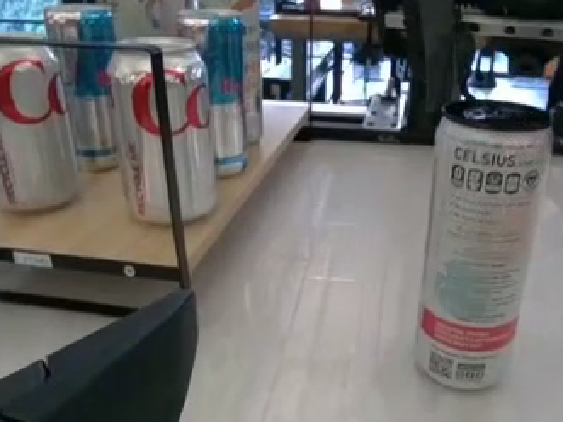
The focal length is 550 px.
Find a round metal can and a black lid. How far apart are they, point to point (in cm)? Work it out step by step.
Round metal can: at (9, 72), depth: about 35.7 cm
Black lid: at (489, 114), depth: about 26.0 cm
Offset in the image plane: about 29.0 cm
Depth offset = 35.7 - 26.0 = 9.7 cm
Total distance = sqrt(offset in the image plane^2 + depth offset^2) = sqrt(29.0^2 + 9.7^2) = 30.6 cm
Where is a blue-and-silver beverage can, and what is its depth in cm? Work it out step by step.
Position in the image: (213, 26)
Edges: (205, 10), (248, 162)
Size in pixels = sqrt((248 - 205)^2 + (162 - 10)^2) = 158 px
Real size: about 13.3 cm
Distance from the camera = focal length * real size / size in pixels = 550 * 13.3 / 158 = 46.3 cm
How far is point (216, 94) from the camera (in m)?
0.450
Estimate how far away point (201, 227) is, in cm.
40.2
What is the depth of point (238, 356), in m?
0.348
